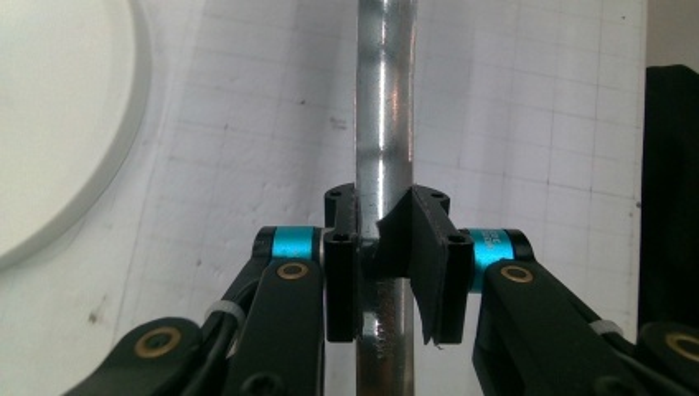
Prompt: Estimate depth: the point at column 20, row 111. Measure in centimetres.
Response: Around 16.2 centimetres.

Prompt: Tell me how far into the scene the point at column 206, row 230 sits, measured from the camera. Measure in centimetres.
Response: Roughly 17.1 centimetres.

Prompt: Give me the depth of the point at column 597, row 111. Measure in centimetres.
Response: Maybe 19.2 centimetres.

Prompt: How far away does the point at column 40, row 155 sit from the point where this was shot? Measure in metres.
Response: About 0.160 metres from the camera.

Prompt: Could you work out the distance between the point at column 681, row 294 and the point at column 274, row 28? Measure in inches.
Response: It comes to 13.8 inches.

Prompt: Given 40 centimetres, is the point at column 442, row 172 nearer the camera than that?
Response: yes

